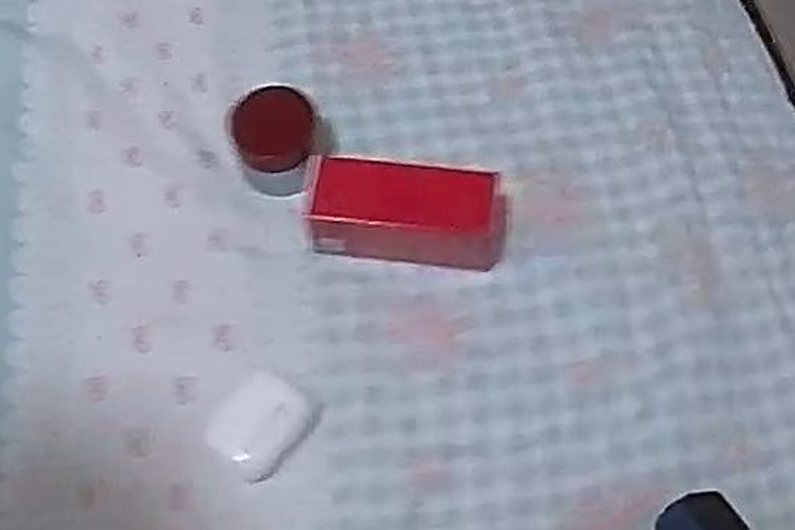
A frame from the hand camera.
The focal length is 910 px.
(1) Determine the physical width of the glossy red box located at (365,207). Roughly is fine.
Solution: approx. 5 centimetres
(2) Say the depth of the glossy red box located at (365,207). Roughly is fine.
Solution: approx. 47 centimetres
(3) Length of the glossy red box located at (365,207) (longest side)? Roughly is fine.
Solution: approx. 10 centimetres
